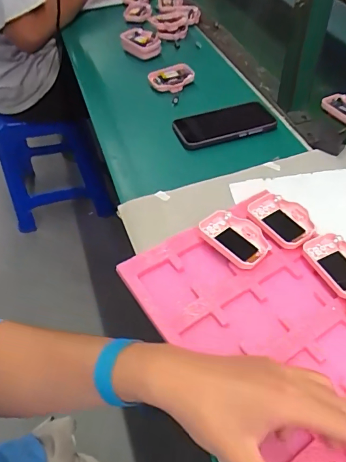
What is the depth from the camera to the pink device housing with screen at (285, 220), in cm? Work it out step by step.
Edge pixels: (261, 196), (305, 241)
Actual size parallel to the image plane ≈ 8.0 cm
Apparent size = √((305 - 261)² + (241 - 196)²) = 63 px
Focal length ≈ 390 px
Distance = focal length · actual size / apparent size = 390 · 8.0 / 63 = 49.5 cm
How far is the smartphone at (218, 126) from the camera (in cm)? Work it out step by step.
Edge pixels: (176, 136), (271, 114)
Actual size parallel to the image plane ≈ 16.1 cm
Apparent size = √((271 - 176)² + (136 - 114)²) = 98 px
Distance = focal length · actual size / apparent size = 390 · 16.1 / 98 = 64.1 cm
